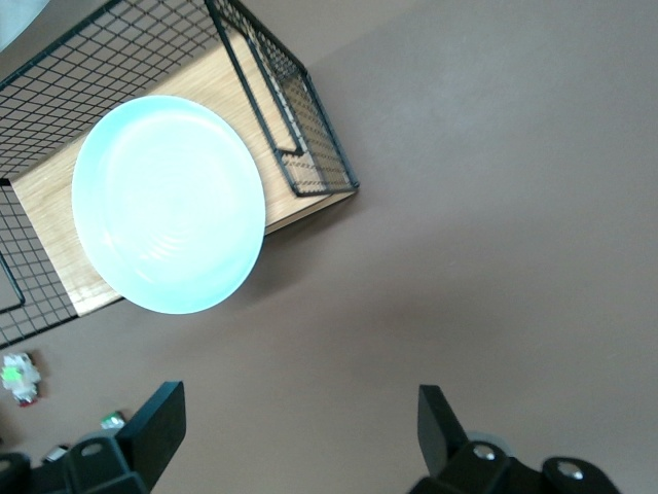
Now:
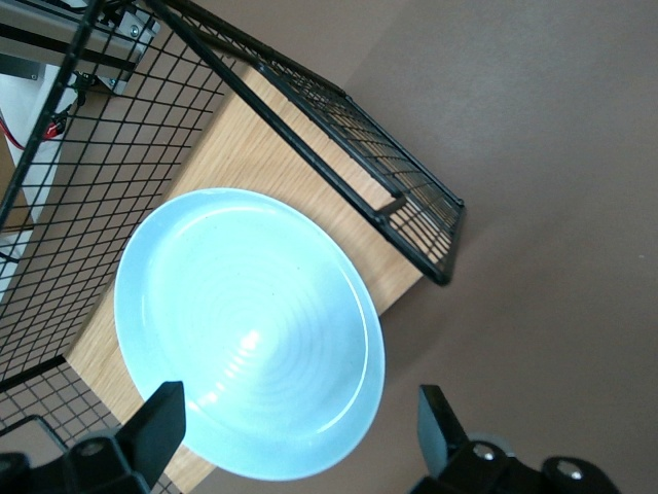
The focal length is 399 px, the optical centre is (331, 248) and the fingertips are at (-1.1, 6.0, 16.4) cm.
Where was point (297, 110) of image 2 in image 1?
[260, 75]
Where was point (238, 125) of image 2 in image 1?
[220, 65]
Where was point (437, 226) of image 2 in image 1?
[320, 179]
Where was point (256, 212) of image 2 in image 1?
[210, 128]
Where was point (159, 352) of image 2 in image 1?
[99, 202]
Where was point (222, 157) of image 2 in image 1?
[201, 82]
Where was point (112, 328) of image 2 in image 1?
[65, 172]
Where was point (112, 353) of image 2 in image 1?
[57, 191]
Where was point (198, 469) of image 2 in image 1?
[96, 294]
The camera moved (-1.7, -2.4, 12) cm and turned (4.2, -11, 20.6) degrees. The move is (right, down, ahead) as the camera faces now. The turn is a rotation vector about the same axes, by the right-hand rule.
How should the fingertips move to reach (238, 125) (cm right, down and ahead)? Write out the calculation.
Match in image 1: (220, 65)
Lens distortion: small
Corrected for the turn = (220, 65) rotated by (-4.2, 11, -20.6) degrees = (252, 140)
Disparity in y = 140 - 125 = 15 px
Pixels from centre = 140 - 248 = -108 px
Depth = (focal length * move down - pixels from centre * move ahead) / disparity = (399 * (-2.4) - (-108) * 12) / 15 = (-957.6 - (-1296)) / 15 = 338.4 / 15 = 22.6 cm
Right of the camera = (x - centre x) * depth / focal length = (238 - 331) * 22.6 / 399 = -5.3 cm
Down from the camera = (y - centre y) * depth / focal length = (125 - 248) * 22.6 / 399 = -7.0 cm
From the fingertips = (right, down, depth) - fingertips = (-5.3, -7.0, 22.6) - (-1.1, 6.0, 16.4) = (-4.2, -13.0, 6.2) cm
Between the fingers? no
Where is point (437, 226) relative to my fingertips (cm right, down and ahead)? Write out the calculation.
Match in image 1: (320, 179)
Lens distortion: small
Corrected for the turn = (320, 179) rotated by (-4.2, 11, -20.6) degrees = (377, 202)
Disparity in x = 377 - 437 = -60 px
Pixels from centre = 377 - 331 = 46 px
Depth = (focal length * move right - pixels from centre * move ahead) / disparity = (399 * (-1.7) - 46 * 12) / (-60) = (-678.3 - 552) / (-60) = -1230.3 / (-60) = 20.5 cm
Right of the camera = (x - centre x) * depth / focal length = (437 - 331) * 20.5 / 399 = 5.4 cm
Down from the camera = (y - centre y) * depth / focal length = (226 - 248) * 20.5 / 399 = -1.1 cm
From the fingertips = (right, down, depth) - fingertips = (5.4, -1.1, 20.5) - (-1.1, 6.0, 16.4) = (6.5, -7.1, 4.1) cm
Between the fingers? no
